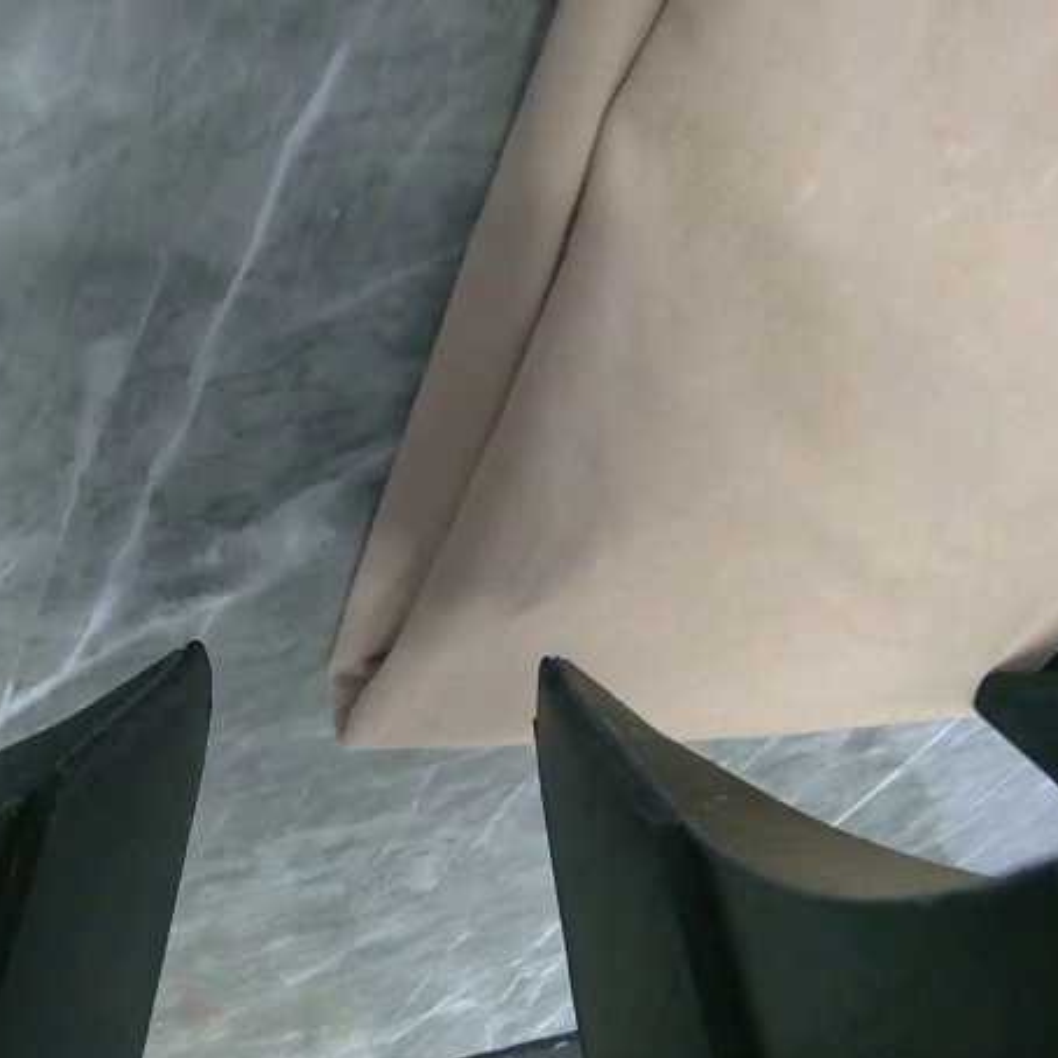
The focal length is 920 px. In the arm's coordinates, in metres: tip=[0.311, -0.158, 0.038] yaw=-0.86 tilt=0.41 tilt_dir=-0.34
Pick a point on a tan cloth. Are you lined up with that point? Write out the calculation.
Tan cloth: pixel (779, 441)
Spot straight below the gripper: (322, 568)
Gap right in the picture ~ 0.088 m
Gap up in the picture ~ 0.017 m
Picture right, in the arm's axes = (cos(yaw), sin(yaw)) = (cos(-0.86), sin(-0.86)) = (0.652, -0.758)
Picture up, in the arm's axes = (-sin(yaw), cos(yaw)) = (0.758, 0.652)
Move = gap right * picture right + gap up * picture up = 0.088 * (0.652, -0.758) + 0.017 * (0.758, 0.652) = (0.070, -0.056) m
Goal = tip + move = (0.311, -0.158) + (0.070, -0.056) = (0.381, -0.214) m
Length of the move = sqrt(0.070**2 + (-0.056)**2) = 0.090 m
Lined up (within 0.02 m)? 0.090 >= 0.02, so no
